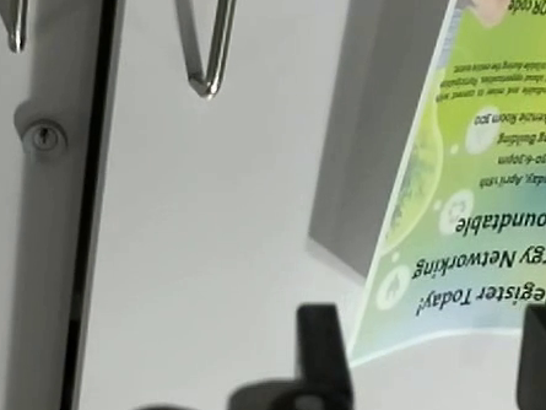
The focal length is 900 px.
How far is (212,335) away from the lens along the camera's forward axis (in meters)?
0.503

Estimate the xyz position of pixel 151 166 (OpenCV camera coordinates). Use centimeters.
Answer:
(-6.2, -1.9, 46.0)

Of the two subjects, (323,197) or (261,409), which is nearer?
(261,409)

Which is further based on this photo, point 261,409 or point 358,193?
point 358,193

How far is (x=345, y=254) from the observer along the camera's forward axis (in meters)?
0.499

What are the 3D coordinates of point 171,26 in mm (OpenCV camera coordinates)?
(-49, -85, 437)

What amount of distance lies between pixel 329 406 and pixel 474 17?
1.207ft

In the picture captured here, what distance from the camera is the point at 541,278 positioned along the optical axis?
1.715 ft

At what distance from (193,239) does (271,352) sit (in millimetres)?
86

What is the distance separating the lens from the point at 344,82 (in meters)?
0.469

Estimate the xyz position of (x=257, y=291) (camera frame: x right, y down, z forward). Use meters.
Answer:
(-0.009, 0.049, 0.499)

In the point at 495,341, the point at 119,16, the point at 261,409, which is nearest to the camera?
the point at 261,409

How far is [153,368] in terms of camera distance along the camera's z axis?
503mm

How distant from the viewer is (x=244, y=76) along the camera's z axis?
45.4cm

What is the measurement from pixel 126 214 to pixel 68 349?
0.310 ft

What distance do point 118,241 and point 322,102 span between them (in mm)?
128

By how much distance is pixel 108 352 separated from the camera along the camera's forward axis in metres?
0.493

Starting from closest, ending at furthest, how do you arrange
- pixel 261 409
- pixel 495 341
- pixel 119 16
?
pixel 261 409, pixel 119 16, pixel 495 341

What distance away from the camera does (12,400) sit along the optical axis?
50.8cm

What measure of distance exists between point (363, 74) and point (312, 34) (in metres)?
0.036

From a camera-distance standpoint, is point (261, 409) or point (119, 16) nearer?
point (261, 409)

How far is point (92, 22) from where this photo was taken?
439mm

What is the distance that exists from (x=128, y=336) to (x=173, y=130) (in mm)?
120
